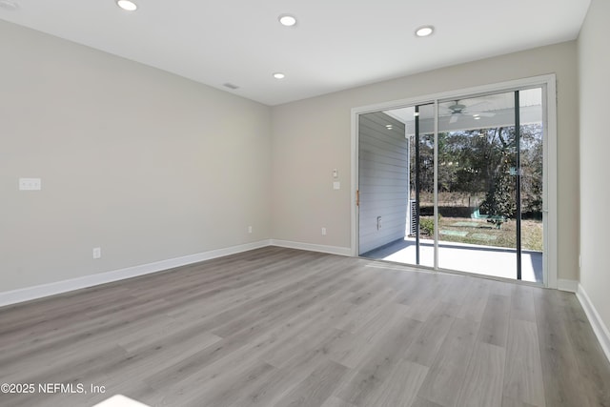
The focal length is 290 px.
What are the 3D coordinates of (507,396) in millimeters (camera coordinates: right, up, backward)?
(1118, -1068, -1575)

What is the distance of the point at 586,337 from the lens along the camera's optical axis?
2.22 metres

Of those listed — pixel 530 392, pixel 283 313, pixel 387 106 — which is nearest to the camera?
pixel 530 392

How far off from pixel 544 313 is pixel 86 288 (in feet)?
16.1

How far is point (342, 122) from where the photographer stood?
508 centimetres

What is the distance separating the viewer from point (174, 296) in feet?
10.3

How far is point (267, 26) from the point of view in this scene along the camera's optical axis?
3.06m

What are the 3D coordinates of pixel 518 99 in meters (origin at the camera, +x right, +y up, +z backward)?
(2.70, 1.32, -3.61)

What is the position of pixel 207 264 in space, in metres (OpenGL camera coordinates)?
(-1.54, -0.96, -4.50)

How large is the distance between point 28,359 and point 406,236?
201 inches

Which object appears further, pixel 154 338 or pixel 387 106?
pixel 387 106

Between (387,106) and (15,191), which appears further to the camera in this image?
(387,106)

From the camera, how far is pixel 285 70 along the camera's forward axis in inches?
164

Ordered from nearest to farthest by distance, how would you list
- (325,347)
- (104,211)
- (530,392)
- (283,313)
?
(530,392) → (325,347) → (283,313) → (104,211)

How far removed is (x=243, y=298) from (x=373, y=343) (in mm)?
1482

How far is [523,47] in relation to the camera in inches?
136

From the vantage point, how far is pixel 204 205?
4.79 metres

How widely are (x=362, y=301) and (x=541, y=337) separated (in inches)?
57.3

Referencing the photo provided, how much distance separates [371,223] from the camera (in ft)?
17.2

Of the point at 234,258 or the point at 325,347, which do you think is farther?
the point at 234,258

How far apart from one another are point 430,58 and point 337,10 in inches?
65.5

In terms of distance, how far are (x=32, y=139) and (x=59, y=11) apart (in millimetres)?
1325

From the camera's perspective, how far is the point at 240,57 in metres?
3.78
